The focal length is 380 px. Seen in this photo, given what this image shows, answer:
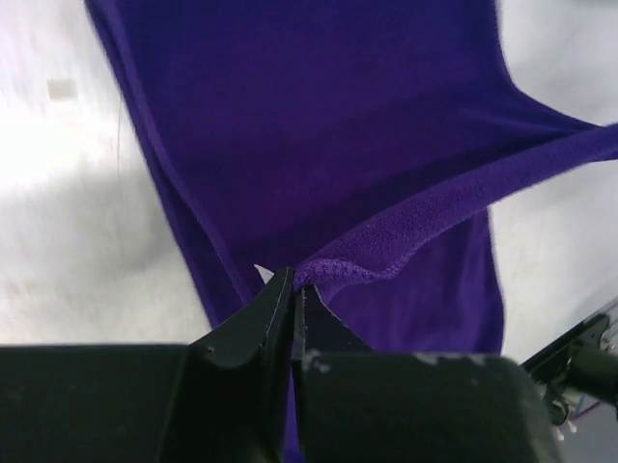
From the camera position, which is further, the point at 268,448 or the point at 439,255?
the point at 439,255

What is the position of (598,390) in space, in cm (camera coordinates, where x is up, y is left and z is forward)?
(-18.6, -35.0, 45.1)

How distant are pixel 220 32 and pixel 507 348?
1.426 ft

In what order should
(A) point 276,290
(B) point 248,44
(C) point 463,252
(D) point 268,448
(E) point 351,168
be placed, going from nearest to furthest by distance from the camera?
(D) point 268,448
(A) point 276,290
(B) point 248,44
(E) point 351,168
(C) point 463,252

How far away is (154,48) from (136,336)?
0.171m

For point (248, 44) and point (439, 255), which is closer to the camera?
point (248, 44)

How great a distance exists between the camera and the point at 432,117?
31.9 cm

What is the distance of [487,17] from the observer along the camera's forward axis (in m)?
0.322

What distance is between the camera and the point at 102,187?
0.704 feet

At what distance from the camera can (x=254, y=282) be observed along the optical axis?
0.252 metres

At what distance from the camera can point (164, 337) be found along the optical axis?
0.795ft

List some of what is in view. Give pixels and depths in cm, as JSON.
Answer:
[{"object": "towel", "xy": [319, 135], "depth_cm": 27.2}]

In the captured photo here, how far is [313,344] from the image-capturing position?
0.077 m

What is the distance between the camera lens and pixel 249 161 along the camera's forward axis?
25.0 cm

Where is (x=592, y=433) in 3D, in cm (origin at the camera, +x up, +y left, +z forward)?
(-29.5, -42.6, 56.1)

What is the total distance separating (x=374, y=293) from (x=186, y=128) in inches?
7.53

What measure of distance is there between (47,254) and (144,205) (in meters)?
0.057

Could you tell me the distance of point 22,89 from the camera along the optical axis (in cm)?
19.1
